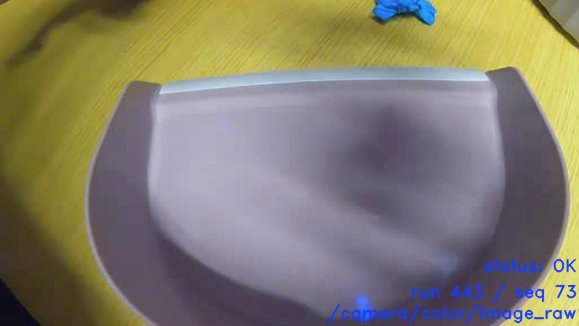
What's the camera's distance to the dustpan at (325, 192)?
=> 17.1cm.
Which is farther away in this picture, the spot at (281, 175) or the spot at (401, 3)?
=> The spot at (401, 3).
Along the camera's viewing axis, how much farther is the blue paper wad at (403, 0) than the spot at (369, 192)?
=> 4.7cm.
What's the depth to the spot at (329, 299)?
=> 14.9cm.
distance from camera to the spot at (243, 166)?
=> 17.9cm.
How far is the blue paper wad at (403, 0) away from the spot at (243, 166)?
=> 16.5cm.
